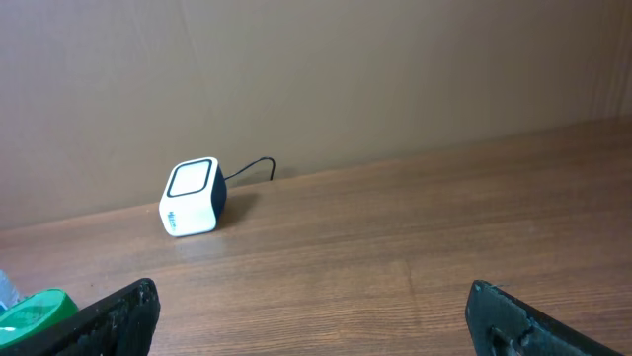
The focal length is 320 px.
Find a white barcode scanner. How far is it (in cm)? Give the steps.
Location: (194, 196)
Opposite edges: (160, 202), (226, 191)
Apparent size = sqrt((226 - 160)^2 + (202 - 191)^2) = 67 px
Physical size ≈ 11.3 cm
Depth = focal length * physical size / apparent size = 320 * 11.3 / 67 = 54.0 cm
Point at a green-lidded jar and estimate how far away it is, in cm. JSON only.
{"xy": [49, 306], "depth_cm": 29.5}
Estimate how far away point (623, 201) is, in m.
0.374
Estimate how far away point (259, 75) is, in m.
0.583
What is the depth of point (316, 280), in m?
0.367
